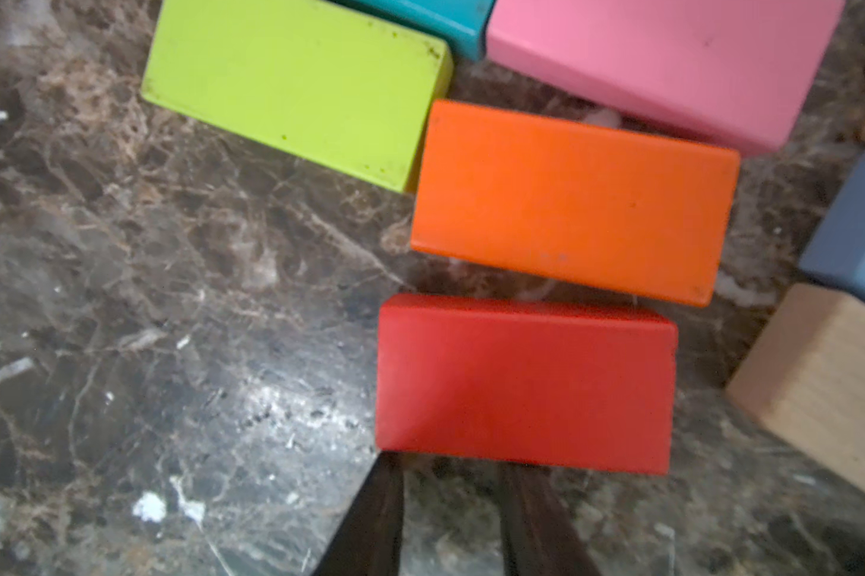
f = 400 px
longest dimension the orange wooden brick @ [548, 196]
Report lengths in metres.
0.060 m

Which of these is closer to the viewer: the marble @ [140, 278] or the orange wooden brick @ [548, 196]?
the orange wooden brick

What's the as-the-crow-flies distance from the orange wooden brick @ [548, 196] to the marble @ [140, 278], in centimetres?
10.5 cm

